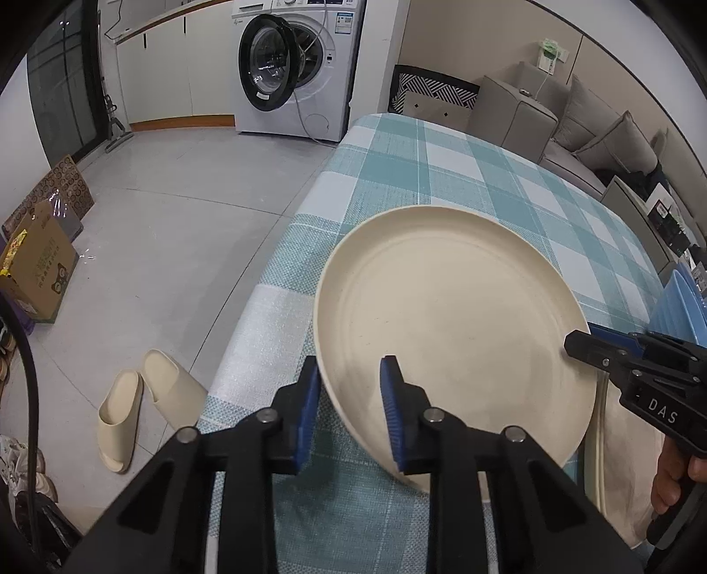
Give me the depth of pixel (477, 172).
[a] 23.8 inches [b] 6.2 inches [c] 46.6 inches [d] 12.1 inches

d

What depth would a depth sensor at the camera report for pixel (157, 143)?
[a] 17.0 inches [b] 28.5 inches [c] 47.8 inches [d] 10.1 inches

c

Need depth of pixel (235, 445) from the camera.
[a] 0.8 inches [b] 1.4 inches [c] 2.4 inches [d] 0.5 inches

c

What is the Euclidean distance between pixel (191, 93) and pixel (318, 149)?
[a] 76.9 inches [b] 9.9 inches [c] 19.6 inches [d] 38.8 inches

d

what's the real distance pixel (157, 143) to pixel (235, 445)
[a] 35.8 inches [b] 77.5 inches

b

Do you think pixel (317, 463) or pixel (140, 190) is closer to the camera?
[a] pixel (317, 463) [b] pixel (140, 190)

a

Does pixel (318, 149) sit beyond the 20 inches mark from the camera?
[a] Yes [b] No

a

